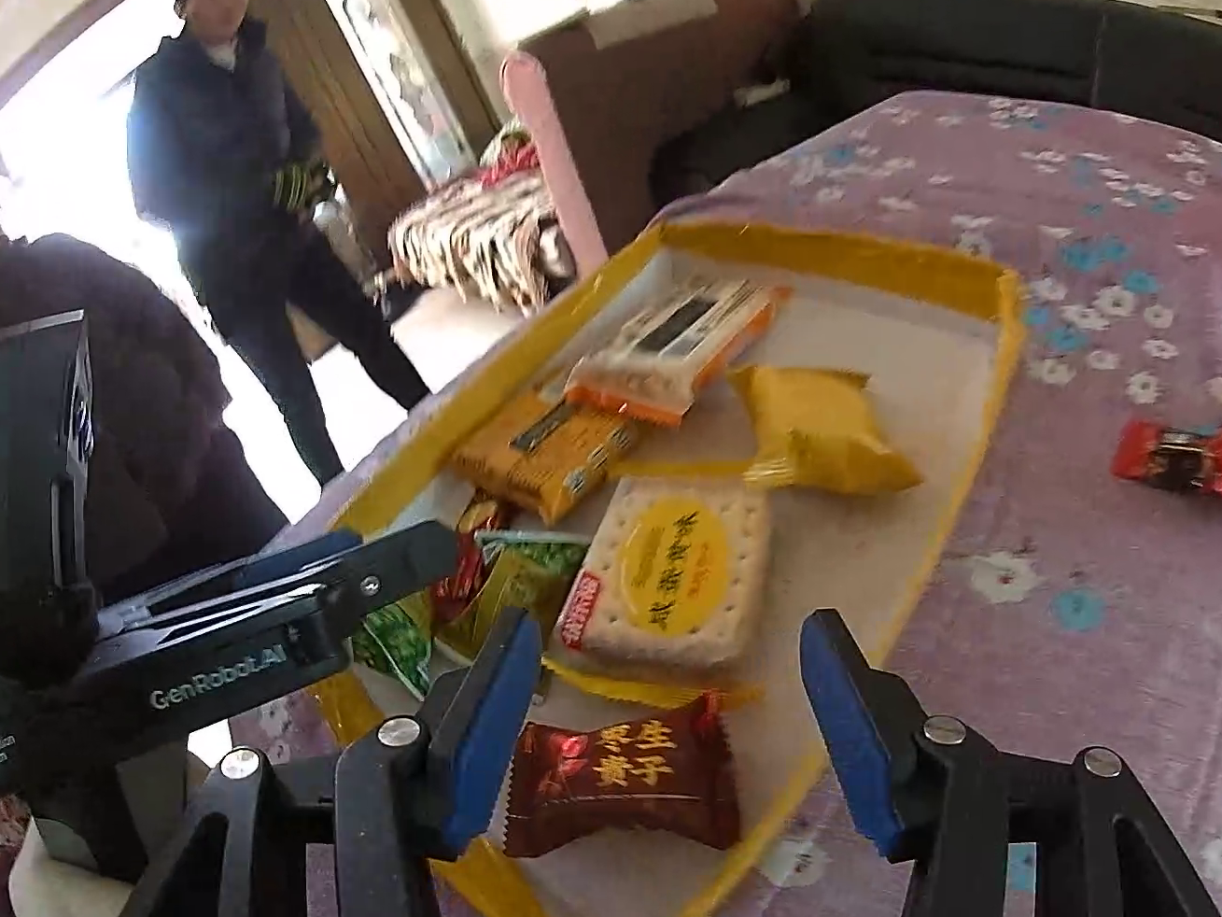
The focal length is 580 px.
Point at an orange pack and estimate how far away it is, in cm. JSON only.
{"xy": [545, 449], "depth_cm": 24.9}
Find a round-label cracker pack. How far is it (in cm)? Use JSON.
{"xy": [674, 566], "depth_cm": 19.8}
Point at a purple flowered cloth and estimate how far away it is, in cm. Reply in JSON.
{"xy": [1118, 670], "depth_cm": 13.9}
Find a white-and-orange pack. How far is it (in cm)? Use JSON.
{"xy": [679, 348], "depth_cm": 25.7}
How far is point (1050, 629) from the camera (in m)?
0.159
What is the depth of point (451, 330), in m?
2.149
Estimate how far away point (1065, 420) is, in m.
0.208
